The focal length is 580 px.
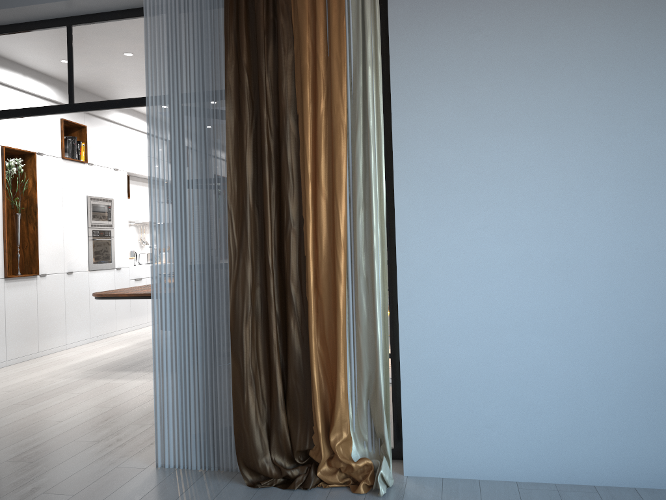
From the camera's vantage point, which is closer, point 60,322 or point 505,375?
point 505,375

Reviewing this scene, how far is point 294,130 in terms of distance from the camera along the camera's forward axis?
3034 millimetres

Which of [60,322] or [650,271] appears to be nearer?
[650,271]

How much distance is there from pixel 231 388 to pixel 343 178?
1278 mm

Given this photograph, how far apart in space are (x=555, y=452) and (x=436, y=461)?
0.58 m

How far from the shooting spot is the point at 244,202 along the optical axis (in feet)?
9.82

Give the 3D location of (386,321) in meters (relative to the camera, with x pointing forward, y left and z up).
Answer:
(2.93, -0.27, -0.44)

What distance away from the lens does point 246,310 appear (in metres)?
2.96

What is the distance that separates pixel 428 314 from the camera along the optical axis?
2.97 metres

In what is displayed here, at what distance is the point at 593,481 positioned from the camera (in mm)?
2798

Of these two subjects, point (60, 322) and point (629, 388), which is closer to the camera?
point (629, 388)

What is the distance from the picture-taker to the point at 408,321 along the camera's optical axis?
2.99 m

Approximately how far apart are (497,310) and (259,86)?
5.48 ft

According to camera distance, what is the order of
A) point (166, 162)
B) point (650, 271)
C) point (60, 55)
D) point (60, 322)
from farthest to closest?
point (60, 322) → point (60, 55) → point (166, 162) → point (650, 271)

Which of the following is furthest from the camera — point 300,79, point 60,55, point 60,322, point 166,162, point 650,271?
point 60,322

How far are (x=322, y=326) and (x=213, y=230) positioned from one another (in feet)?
2.61

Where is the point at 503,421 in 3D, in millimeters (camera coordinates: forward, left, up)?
(2887, -852, -934)

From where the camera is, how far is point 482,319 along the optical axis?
291 cm

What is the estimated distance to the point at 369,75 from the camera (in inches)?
116

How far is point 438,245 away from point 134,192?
7.34 metres

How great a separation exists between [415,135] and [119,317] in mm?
6635

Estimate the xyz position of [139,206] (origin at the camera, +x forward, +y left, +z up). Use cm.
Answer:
(937, 315, 47)

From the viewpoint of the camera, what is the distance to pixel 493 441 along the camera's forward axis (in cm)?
290
